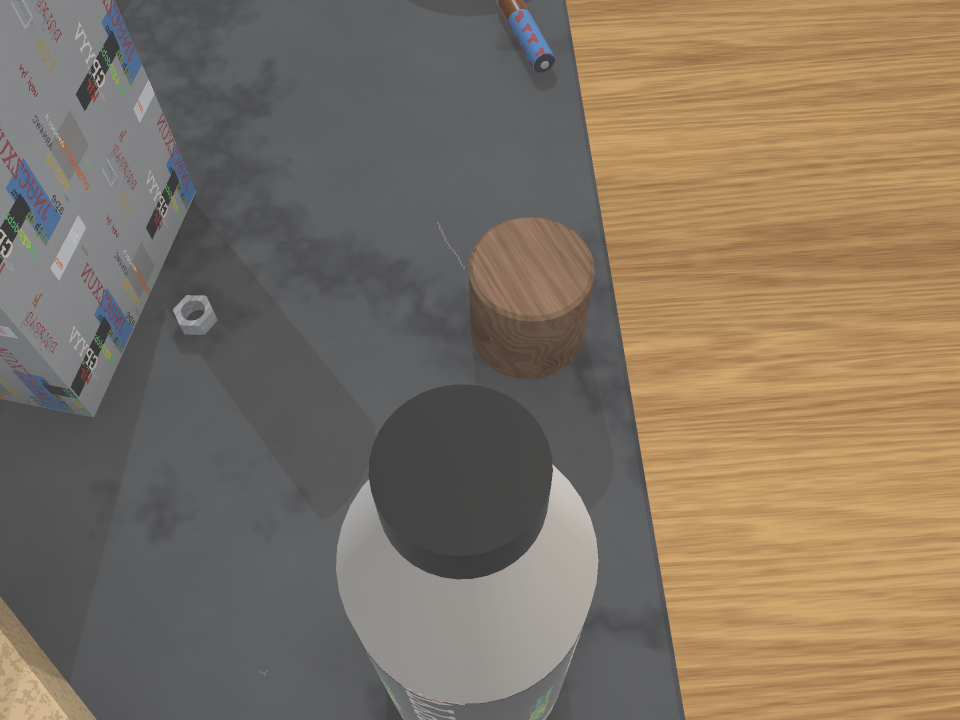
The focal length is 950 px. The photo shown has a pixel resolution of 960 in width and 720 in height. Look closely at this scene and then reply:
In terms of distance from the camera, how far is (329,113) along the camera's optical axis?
398mm

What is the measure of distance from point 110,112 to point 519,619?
0.730 feet

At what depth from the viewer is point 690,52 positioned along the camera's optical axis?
1531mm

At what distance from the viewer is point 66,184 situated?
0.29 m

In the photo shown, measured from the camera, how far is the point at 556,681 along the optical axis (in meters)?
0.22

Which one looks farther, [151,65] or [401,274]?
[151,65]

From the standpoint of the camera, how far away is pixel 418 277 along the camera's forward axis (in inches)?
14.09

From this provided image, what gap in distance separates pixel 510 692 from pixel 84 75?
0.722 ft

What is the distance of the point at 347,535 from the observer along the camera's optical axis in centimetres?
19.1

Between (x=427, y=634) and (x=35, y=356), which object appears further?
(x=35, y=356)

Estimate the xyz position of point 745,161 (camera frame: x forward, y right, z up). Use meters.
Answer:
(1.420, 0.398, 0.297)

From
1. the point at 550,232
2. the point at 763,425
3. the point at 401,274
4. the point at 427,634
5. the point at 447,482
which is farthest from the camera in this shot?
the point at 763,425

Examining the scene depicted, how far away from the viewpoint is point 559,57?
41.3cm

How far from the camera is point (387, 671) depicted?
0.20 meters

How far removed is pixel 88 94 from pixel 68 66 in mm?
14

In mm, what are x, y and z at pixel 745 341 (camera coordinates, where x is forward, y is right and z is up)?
(1270, 356, 25)

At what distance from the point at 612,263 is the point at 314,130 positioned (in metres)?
0.97
